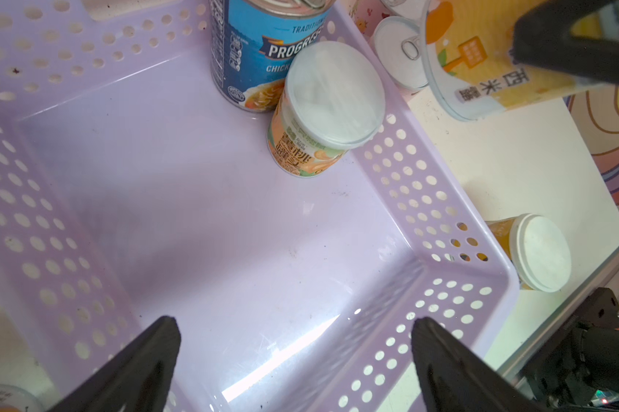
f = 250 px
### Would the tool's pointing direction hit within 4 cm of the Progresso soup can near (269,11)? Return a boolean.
False

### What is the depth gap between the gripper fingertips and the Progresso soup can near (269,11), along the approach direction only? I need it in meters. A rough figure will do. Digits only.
0.11

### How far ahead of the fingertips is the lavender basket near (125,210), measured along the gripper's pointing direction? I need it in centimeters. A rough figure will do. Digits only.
10

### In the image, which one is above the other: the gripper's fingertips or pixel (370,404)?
The gripper's fingertips

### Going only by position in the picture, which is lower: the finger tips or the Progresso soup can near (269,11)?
The finger tips

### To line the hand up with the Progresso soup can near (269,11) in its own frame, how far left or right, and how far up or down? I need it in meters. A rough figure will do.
left by 0.01; up by 0.11

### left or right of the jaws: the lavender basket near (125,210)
left

